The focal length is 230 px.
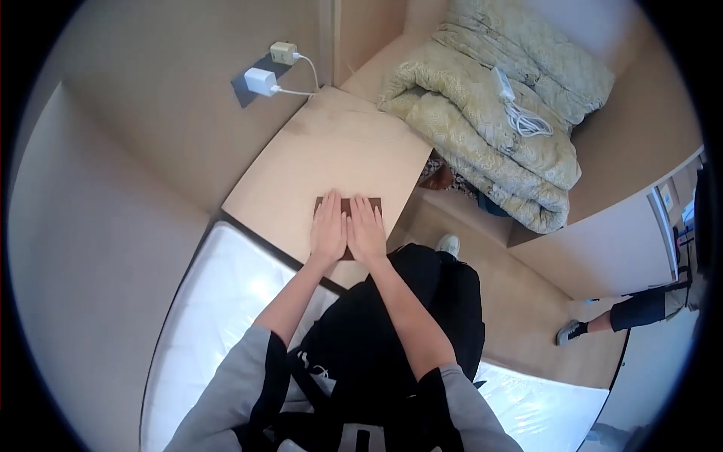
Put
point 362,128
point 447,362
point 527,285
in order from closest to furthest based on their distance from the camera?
point 447,362 < point 362,128 < point 527,285

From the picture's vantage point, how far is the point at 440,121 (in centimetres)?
51.3

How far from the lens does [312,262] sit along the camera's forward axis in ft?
1.45

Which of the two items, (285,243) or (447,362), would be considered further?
(285,243)

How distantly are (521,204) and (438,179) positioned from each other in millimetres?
348

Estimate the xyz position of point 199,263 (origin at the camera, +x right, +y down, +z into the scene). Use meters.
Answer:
(-0.391, 0.102, 0.464)

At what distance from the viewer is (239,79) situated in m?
0.36

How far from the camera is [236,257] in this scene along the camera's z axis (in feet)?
1.59

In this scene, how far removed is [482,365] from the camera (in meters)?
0.46

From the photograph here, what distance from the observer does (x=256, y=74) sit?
358mm

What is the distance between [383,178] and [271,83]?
340mm

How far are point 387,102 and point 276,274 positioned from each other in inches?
21.41

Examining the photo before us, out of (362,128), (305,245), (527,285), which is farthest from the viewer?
(527,285)

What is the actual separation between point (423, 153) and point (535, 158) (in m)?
0.34

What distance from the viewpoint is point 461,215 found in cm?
103.2

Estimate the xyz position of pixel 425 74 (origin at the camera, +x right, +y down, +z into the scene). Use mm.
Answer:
(165, -369, 479)

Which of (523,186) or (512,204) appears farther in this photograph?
(512,204)

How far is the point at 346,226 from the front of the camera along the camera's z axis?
0.51 m

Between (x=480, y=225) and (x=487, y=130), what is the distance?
2.050 ft

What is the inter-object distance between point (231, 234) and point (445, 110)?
61.9 centimetres

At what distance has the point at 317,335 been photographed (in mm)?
396

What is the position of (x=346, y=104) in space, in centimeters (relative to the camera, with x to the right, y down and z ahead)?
(-4.0, -35.2, 63.4)

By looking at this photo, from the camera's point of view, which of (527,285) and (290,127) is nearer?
(290,127)
